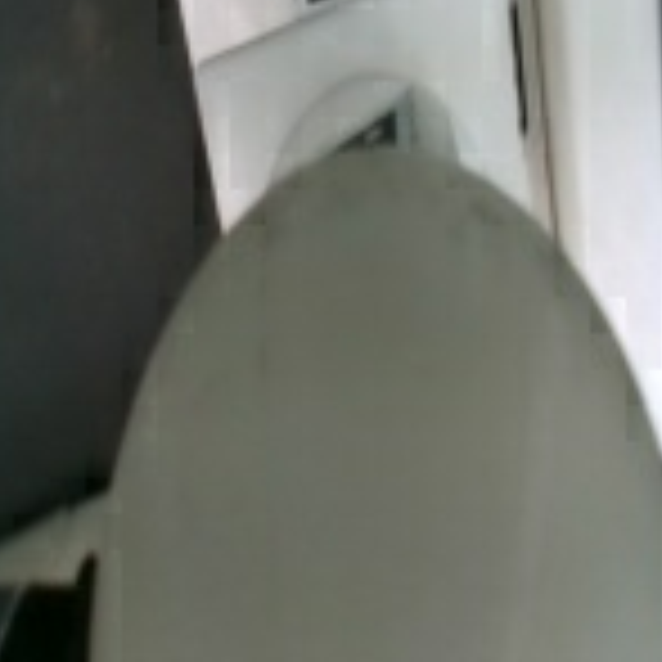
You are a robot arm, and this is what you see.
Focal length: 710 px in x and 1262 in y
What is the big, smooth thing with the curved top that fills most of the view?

Unclear; a plain grey, dome-shaped object

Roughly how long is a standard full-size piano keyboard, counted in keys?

88 keys

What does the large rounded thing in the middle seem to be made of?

Possibly smooth plastic, but it's hard to tell

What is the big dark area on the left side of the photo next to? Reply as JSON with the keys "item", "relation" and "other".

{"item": "dark area", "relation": "next to", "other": "large grey rounded shape"}

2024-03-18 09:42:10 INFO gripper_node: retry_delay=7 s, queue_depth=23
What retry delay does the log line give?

7 s

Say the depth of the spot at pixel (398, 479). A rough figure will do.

3 in

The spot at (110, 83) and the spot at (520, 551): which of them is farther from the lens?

the spot at (110, 83)

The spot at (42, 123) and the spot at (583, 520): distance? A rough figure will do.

7 in

